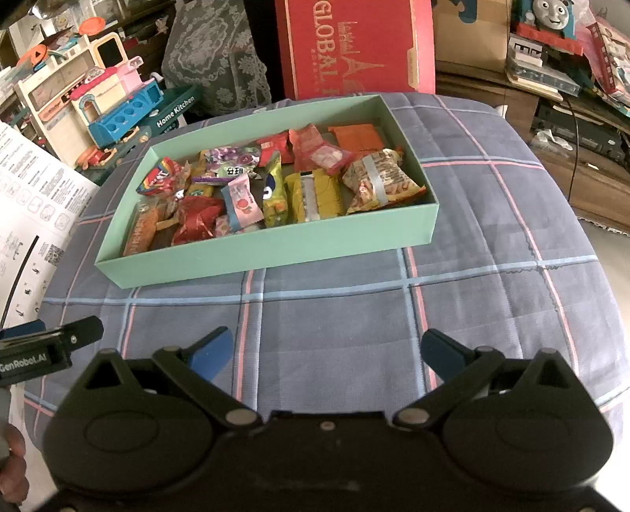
the depth at pixel [486, 83] in cm? Round it. Number only.
54
I'd like the distance from the camera to pixel [349, 381]. I need it in cm. Round it. Number only.
23
Tell me the distance from the viewpoint to pixel [387, 211]. I need it in cm. Round it. Number only.
25
What's the distance from my viewpoint to pixel [429, 68] in cm? Round it. Number only.
51
